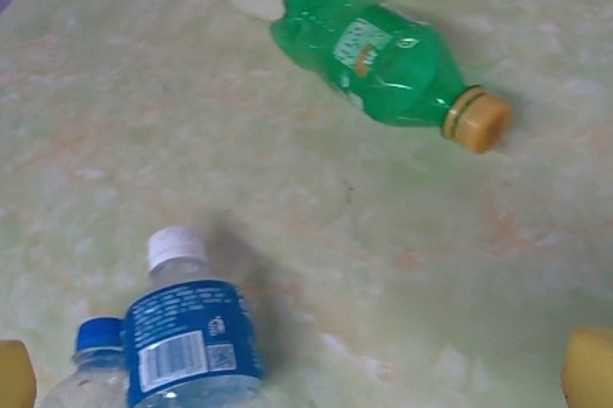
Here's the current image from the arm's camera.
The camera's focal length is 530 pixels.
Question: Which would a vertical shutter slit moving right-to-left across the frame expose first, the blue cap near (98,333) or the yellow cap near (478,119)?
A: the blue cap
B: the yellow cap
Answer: B

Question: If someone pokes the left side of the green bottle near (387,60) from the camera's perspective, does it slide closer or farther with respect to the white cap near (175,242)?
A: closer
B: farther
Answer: B

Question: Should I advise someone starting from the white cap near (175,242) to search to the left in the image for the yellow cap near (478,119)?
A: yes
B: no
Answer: B

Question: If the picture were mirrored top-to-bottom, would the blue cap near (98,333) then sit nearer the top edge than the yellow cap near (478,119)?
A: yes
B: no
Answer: A

